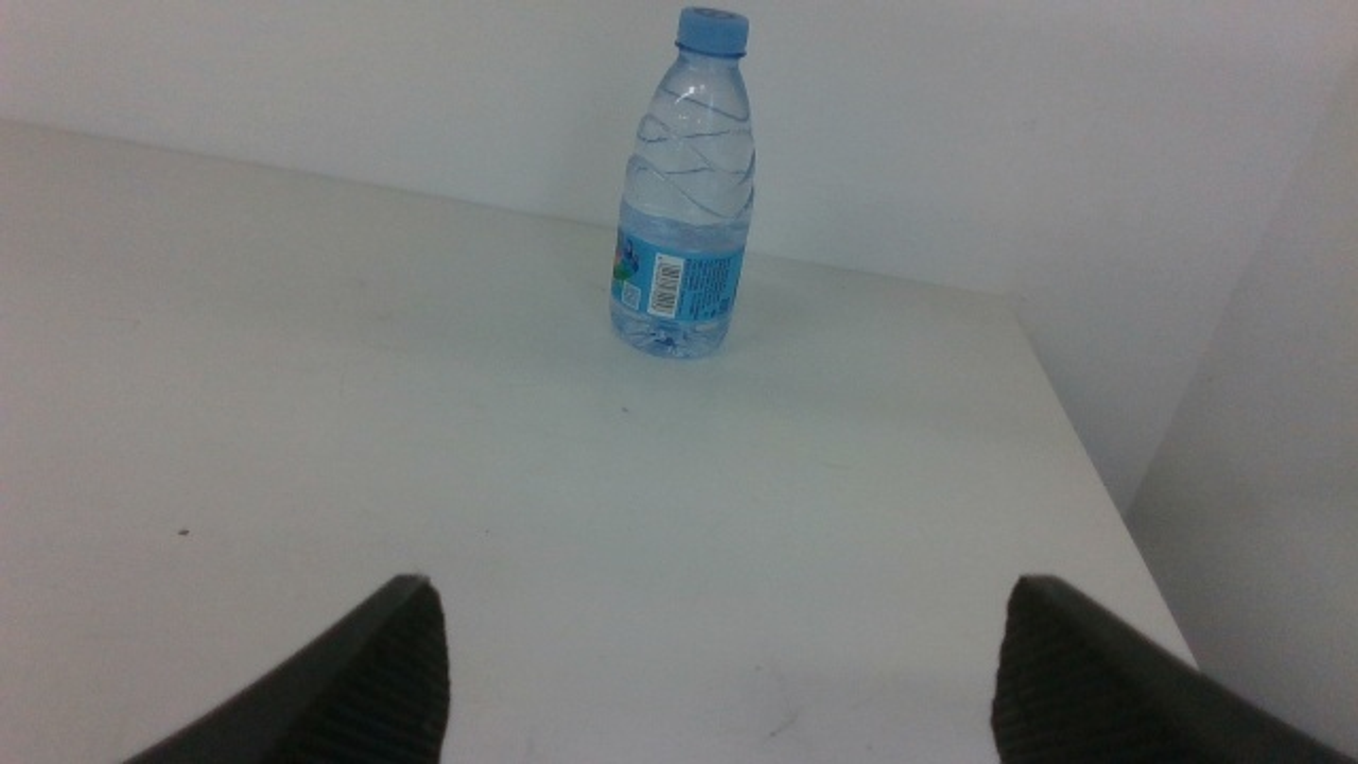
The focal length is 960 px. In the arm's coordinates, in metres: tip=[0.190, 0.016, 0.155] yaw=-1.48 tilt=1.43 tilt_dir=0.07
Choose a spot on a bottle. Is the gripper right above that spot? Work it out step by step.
Bottle: pixel (690, 168)
Spot straight below the gripper: below the picture
Error right in the picture ~ 0.004 m
Error up in the picture ~ 0.350 m
Picture right, in the arm's axes = (cos(yaw), sin(yaw)) = (cos(-1.48), sin(-1.48)) = (0.091, -0.996)
Picture up, in the arm's axes = (-sin(yaw), cos(yaw)) = (0.996, 0.091)
Move = error right * picture right + error up * picture up = 0.004 * (0.091, -0.996) + 0.350 * (0.996, 0.091) = (0.349, 0.028) m
Goal = tip + move = (0.190, 0.016) + (0.349, 0.028) = (0.539, 0.044) m
Length of the move = sqrt(0.349**2 + 0.028**2) = 0.350 m
Lined up (within 0.02 m)? 0.350 >= 0.02, so no
